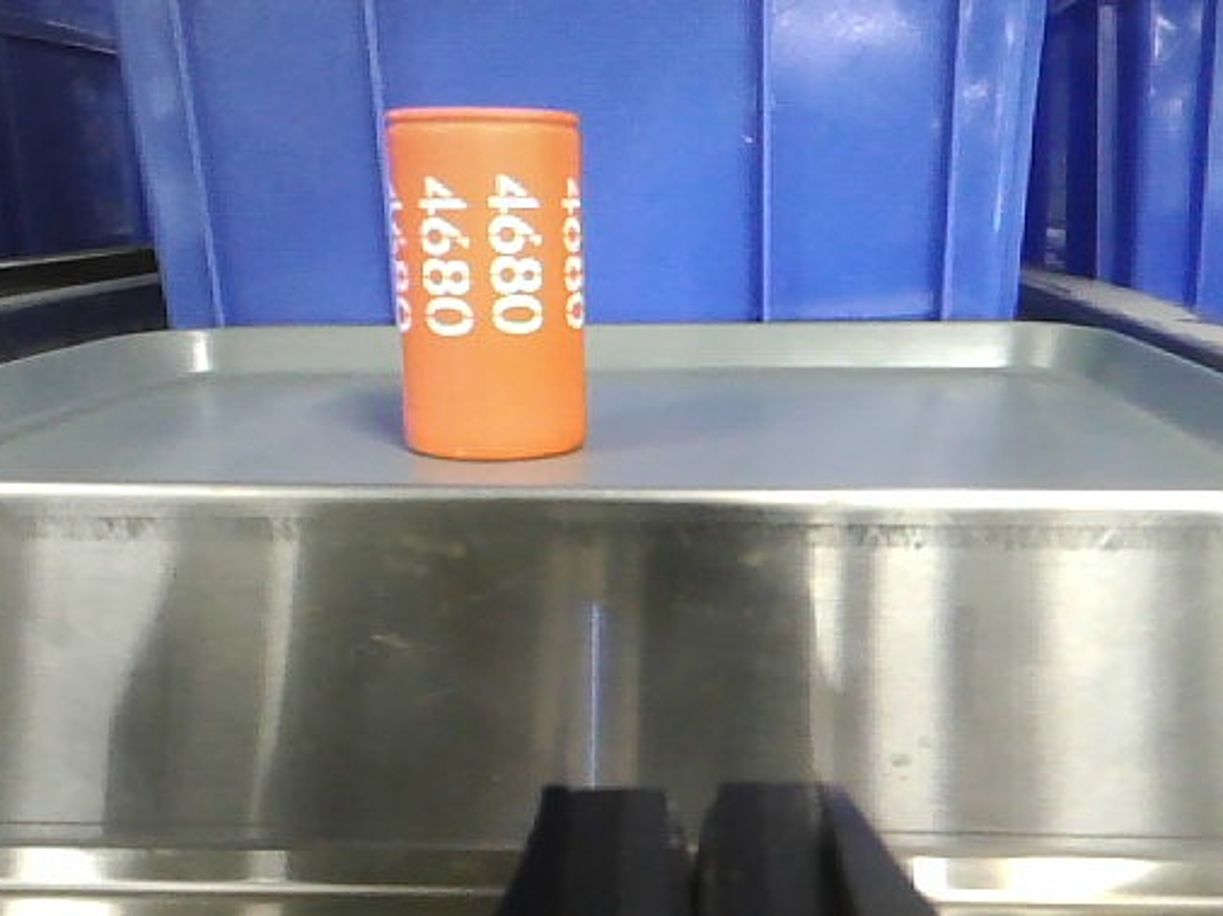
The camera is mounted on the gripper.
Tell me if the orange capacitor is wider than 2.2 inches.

no

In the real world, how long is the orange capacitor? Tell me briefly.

Probably 3.2 inches.

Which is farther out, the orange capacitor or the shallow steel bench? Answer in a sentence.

The orange capacitor is the more distant one.

